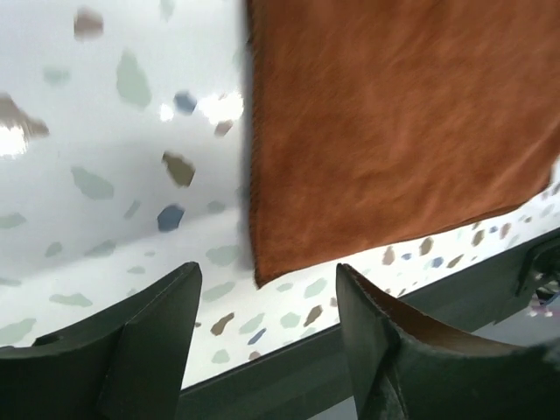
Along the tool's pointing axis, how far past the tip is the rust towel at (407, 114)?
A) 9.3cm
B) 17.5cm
A
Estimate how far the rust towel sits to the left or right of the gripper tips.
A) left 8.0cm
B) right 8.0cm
B
